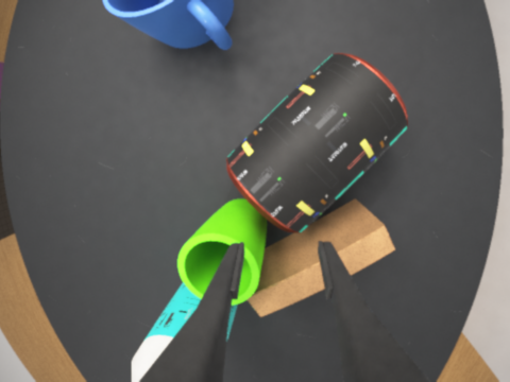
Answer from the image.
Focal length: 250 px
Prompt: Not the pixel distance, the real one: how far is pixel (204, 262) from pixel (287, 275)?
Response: 5.9 cm

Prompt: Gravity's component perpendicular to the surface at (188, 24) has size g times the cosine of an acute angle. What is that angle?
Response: 87 degrees

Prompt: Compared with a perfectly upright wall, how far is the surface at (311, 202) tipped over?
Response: 57 degrees

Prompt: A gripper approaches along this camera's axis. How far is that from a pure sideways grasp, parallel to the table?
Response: 76 degrees

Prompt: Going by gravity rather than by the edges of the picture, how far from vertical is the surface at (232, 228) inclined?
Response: 0 degrees

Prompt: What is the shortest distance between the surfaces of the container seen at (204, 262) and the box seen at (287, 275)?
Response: 0.7 cm

